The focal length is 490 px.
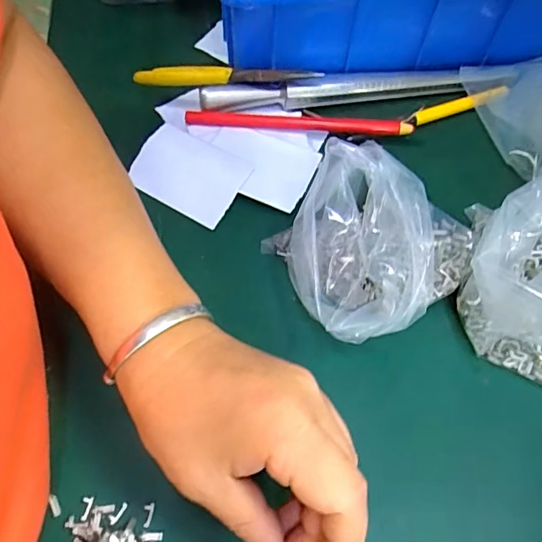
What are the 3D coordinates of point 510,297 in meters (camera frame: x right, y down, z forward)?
(0.135, 0.015, 0.273)

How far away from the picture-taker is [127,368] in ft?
0.665

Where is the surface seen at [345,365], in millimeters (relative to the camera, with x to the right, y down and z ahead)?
(44, 55, 285)

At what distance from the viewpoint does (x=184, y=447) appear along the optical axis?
187 millimetres

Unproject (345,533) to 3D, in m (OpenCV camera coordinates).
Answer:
(0.027, 0.095, 0.177)

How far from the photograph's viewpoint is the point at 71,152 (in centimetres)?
24.0

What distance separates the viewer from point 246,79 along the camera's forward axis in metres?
0.341

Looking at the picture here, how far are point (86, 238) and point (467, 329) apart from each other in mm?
215

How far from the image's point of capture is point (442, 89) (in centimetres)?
36.7

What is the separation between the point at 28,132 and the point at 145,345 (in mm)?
118

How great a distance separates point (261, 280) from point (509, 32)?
0.849 ft

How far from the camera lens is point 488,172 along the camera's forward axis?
0.346 metres

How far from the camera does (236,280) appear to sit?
1.008 ft

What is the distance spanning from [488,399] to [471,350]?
2.9cm

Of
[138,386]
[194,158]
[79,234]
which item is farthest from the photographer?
[194,158]

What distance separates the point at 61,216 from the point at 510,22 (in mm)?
330

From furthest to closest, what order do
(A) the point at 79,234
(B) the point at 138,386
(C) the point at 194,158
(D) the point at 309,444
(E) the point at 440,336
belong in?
(C) the point at 194,158 > (E) the point at 440,336 > (A) the point at 79,234 > (B) the point at 138,386 > (D) the point at 309,444

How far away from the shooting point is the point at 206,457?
18.5 centimetres

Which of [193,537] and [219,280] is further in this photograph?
[219,280]

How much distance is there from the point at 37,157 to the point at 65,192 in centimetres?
2.1

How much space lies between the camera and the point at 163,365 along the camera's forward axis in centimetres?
19.6

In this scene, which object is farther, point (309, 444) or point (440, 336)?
point (440, 336)

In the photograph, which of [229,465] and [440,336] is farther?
[440,336]
